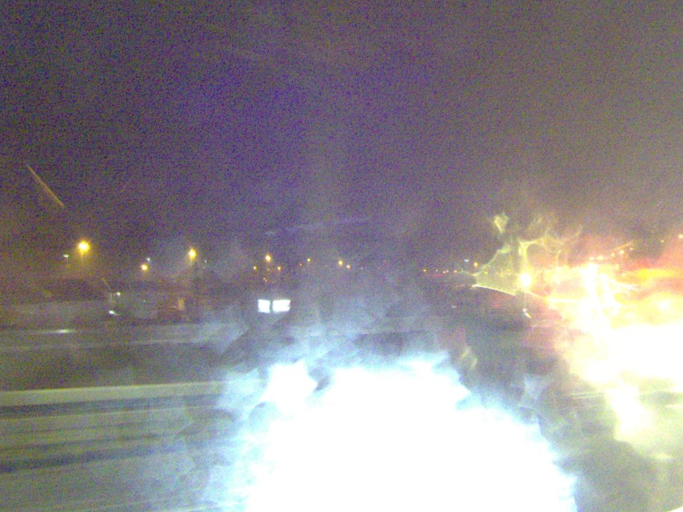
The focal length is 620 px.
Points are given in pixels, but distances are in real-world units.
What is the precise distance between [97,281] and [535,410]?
751cm

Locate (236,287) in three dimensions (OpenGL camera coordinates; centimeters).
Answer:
(-291, -85, -1708)

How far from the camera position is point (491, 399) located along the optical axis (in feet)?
12.4

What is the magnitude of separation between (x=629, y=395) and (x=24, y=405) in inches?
166

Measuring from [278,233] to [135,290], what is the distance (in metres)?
8.04

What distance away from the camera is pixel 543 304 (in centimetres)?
1467

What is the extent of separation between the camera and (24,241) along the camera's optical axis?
10823 millimetres

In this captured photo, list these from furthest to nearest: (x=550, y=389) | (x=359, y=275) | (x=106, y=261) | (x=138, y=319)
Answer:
(x=359, y=275)
(x=106, y=261)
(x=138, y=319)
(x=550, y=389)

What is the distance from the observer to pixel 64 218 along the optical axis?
38.3 ft

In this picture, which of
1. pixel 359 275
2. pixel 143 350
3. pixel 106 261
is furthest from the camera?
pixel 359 275

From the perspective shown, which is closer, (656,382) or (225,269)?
(656,382)

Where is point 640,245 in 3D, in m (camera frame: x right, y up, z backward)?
(10.93, 0.35, -22.52)

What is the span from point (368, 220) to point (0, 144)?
10323 mm

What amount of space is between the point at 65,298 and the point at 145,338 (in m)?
1.40

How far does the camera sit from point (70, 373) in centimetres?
847

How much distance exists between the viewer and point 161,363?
9.07m

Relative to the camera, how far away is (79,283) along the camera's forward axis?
30.9 feet

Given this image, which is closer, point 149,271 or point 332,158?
point 332,158

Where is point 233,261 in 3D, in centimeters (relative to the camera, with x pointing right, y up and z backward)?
(-316, -18, -1819)

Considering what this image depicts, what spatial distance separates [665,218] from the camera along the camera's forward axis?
22.1 meters

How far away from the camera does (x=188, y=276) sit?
17.9 metres

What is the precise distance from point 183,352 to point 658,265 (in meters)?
18.4

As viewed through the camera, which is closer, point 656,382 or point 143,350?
point 656,382
